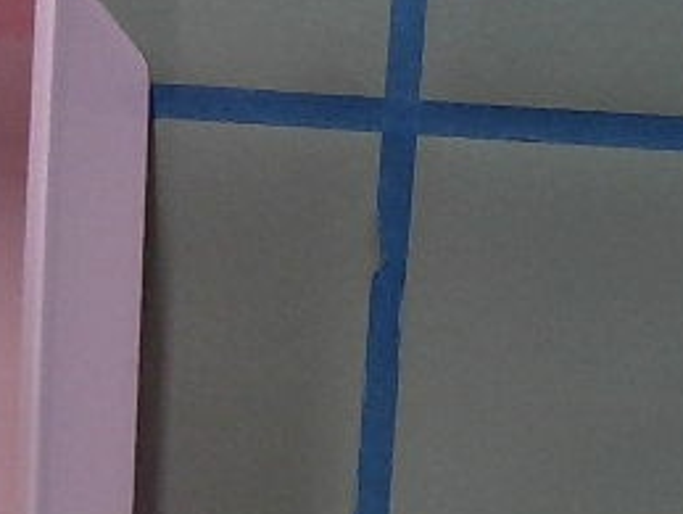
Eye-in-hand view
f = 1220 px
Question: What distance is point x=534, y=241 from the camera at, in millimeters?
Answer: around 351 millimeters

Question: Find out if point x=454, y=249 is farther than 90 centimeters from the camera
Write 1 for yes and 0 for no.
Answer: 0

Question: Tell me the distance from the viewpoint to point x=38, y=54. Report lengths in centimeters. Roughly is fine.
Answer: around 26 centimeters

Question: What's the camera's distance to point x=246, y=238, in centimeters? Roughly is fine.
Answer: around 36 centimeters

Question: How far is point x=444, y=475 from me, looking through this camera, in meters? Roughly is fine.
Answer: around 0.35 meters

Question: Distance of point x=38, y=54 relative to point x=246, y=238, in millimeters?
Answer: around 111 millimeters

